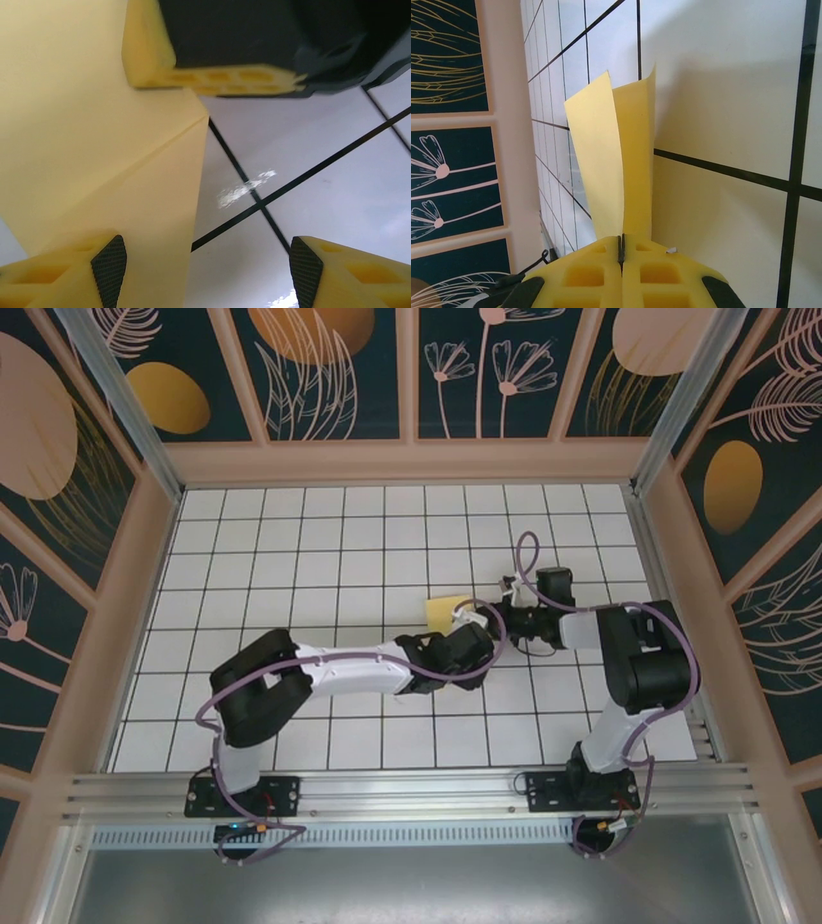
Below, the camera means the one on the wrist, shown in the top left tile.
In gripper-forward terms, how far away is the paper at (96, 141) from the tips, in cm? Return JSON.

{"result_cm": 2.3}

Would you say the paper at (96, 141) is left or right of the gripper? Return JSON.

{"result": "left"}

